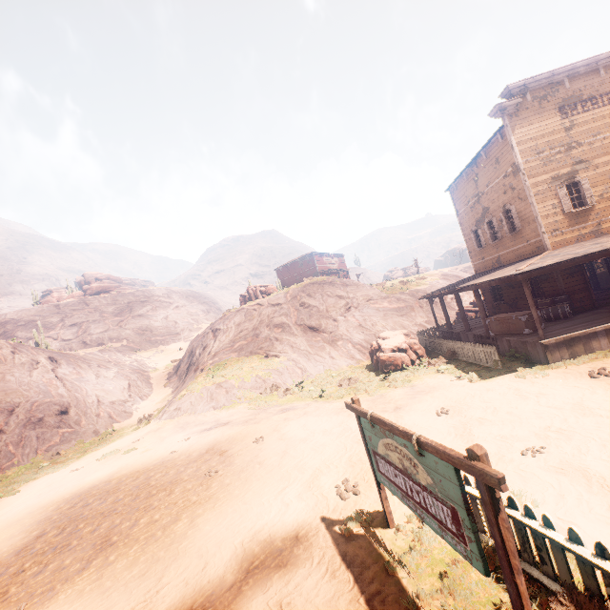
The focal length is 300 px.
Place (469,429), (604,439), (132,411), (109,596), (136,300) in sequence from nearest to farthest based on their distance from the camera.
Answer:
(109,596)
(604,439)
(469,429)
(132,411)
(136,300)

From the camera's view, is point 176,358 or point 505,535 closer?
point 505,535

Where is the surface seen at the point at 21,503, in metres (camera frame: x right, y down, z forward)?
(-11.70, 8.20, 12.59)

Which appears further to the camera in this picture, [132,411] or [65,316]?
[65,316]

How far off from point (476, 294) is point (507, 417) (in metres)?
9.07

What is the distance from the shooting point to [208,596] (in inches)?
200

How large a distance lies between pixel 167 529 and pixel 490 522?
7814mm

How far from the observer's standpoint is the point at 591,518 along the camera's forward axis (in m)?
4.59

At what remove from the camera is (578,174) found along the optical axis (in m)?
15.2

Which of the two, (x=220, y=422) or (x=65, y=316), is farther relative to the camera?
(x=65, y=316)

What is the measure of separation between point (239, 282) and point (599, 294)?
70.8 metres

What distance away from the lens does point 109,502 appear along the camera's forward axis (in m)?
10.2

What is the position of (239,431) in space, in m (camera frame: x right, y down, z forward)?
(-3.04, 5.89, 14.22)

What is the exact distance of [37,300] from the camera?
6000 centimetres

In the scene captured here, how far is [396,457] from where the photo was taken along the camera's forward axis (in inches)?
170

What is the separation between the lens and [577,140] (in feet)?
50.2

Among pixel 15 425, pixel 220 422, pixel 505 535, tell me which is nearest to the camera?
pixel 505 535

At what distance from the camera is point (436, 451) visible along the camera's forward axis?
3289 mm

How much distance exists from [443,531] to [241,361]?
21698 mm

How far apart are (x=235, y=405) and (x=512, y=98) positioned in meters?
22.3

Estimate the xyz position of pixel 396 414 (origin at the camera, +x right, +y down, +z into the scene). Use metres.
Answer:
(3.29, 3.91, 10.91)

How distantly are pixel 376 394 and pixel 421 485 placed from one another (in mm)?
10485

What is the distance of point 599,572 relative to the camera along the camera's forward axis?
3.79 metres
